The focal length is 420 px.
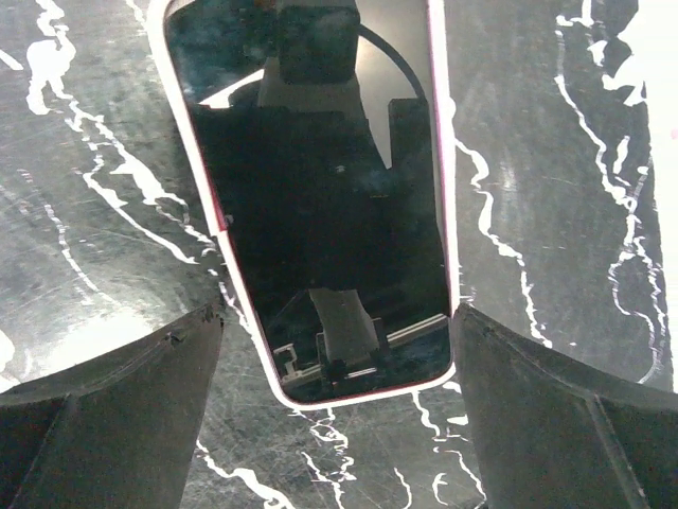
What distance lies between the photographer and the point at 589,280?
6.54 inches

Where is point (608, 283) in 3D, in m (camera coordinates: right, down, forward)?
(0.110, 0.010, 0.168)

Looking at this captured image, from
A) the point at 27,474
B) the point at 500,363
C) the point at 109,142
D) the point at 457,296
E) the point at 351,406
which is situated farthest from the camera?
the point at 351,406

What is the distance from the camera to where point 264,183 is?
0.129 m

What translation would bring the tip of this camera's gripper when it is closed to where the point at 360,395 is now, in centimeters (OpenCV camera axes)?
(1.0, 3.5, 1.9)

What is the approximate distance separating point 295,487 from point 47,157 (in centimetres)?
18.1

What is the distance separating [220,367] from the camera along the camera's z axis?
169mm

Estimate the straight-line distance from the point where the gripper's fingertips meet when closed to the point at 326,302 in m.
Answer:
0.005

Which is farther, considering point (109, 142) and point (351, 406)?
point (351, 406)

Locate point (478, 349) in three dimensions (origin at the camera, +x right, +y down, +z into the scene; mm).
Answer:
(40, 26, 121)

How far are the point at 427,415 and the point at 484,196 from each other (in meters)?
0.106

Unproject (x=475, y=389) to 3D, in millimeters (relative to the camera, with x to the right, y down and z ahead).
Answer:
(40, 39, 123)

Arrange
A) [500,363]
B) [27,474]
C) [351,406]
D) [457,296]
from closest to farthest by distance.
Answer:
[27,474] < [500,363] < [457,296] < [351,406]

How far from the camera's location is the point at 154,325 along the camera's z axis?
157 millimetres

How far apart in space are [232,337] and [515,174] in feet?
0.396

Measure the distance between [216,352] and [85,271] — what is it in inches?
2.13

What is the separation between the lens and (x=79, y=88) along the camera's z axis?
118 millimetres

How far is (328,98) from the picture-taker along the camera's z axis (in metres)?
0.121

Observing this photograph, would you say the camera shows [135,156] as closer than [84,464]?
No

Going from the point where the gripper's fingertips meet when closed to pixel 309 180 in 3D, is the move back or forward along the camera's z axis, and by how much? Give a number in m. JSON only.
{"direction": "back", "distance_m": 0.019}

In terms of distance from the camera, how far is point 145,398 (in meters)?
0.092

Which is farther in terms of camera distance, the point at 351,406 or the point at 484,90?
the point at 351,406

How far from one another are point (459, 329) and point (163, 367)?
0.092 metres

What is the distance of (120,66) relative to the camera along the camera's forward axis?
4.60 inches

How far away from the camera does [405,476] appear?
212 mm

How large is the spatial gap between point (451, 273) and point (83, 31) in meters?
0.136

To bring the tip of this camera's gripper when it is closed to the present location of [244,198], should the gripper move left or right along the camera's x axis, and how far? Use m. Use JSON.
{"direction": "left", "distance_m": 0.028}
